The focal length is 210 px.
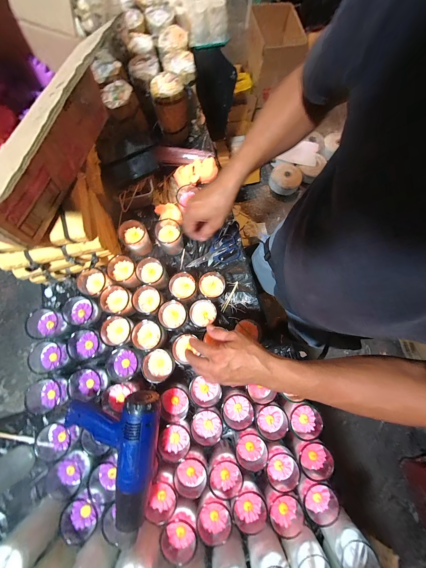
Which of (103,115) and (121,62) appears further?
(121,62)

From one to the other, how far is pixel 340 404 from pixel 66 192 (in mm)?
604

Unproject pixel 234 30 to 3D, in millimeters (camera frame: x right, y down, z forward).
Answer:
(192, -2258, 1854)

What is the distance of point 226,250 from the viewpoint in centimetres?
62.4

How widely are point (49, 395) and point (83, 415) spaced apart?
11.8cm

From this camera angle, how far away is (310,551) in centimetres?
37.7

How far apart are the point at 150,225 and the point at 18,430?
0.622 metres

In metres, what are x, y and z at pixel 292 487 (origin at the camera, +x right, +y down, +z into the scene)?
(0.163, 0.416, 0.427)

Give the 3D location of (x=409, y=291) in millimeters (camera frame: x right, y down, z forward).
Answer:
(206, 8, 219)

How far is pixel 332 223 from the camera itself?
281 millimetres

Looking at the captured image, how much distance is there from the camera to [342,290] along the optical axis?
0.928 feet

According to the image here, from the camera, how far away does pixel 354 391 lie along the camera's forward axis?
29.6 cm

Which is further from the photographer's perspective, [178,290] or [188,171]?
[188,171]

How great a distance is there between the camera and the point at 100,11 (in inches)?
20.82

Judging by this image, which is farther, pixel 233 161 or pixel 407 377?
pixel 233 161

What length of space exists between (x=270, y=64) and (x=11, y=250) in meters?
1.653

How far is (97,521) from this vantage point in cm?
41.5

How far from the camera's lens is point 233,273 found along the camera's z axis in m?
0.618

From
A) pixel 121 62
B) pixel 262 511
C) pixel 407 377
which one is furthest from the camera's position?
pixel 121 62

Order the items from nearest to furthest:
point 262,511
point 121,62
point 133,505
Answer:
point 133,505
point 262,511
point 121,62

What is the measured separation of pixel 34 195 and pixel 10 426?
1.808 ft

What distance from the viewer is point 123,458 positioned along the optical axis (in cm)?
37.2

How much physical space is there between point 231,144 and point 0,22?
1.350m
